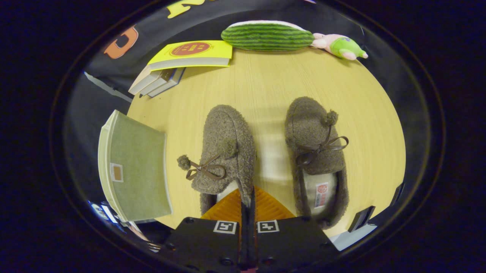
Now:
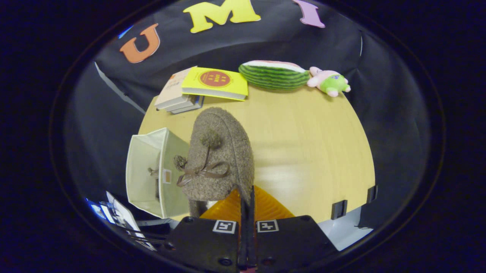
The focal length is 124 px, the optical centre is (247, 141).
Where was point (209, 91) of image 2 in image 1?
[181, 61]
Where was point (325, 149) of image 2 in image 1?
[351, 130]
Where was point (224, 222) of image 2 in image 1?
on the gripper
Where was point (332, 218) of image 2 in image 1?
[350, 230]
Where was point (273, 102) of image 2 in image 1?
[269, 64]
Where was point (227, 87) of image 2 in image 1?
[204, 53]
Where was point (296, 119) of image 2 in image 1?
[304, 83]
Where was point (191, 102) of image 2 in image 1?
[163, 79]
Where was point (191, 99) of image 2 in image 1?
[163, 75]
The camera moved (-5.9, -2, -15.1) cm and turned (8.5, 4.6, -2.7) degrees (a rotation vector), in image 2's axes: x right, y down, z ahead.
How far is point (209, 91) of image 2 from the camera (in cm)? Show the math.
Same point in image 1: (181, 61)
Lens distortion: too large to triangulate
Depth by eye ≈ 42.0 cm
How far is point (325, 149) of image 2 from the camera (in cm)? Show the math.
Same point in image 1: (351, 130)
Lens distortion: too large to triangulate
Depth by eye ≈ 37.3 cm
